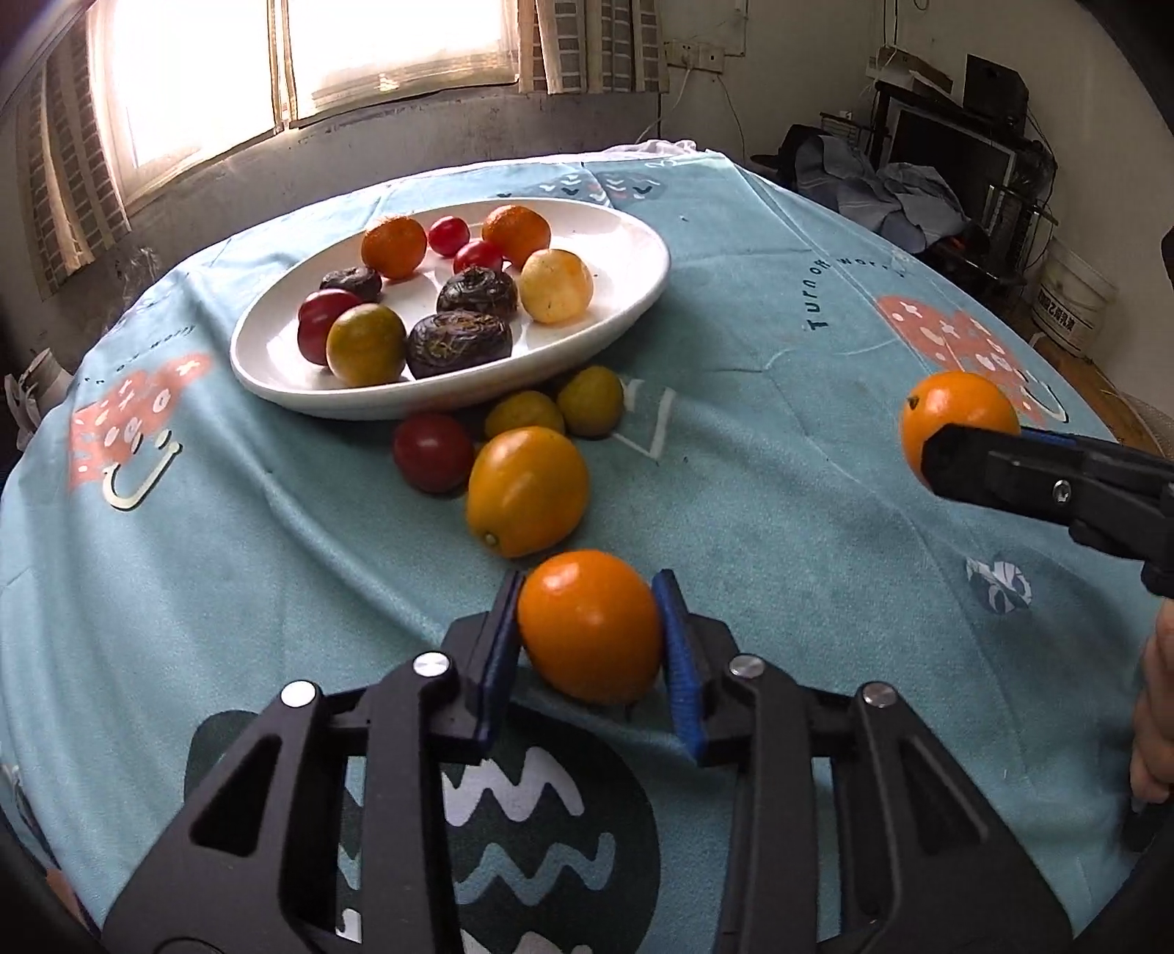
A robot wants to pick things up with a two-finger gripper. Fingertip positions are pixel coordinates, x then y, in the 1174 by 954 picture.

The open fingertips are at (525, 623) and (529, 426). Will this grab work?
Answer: No

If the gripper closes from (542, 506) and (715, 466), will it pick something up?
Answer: No

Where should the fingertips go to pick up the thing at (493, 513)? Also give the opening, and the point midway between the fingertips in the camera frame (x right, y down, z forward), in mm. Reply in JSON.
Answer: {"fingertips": [[439, 529], [624, 492]], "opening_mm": 61, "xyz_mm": [-18, 14, 143]}

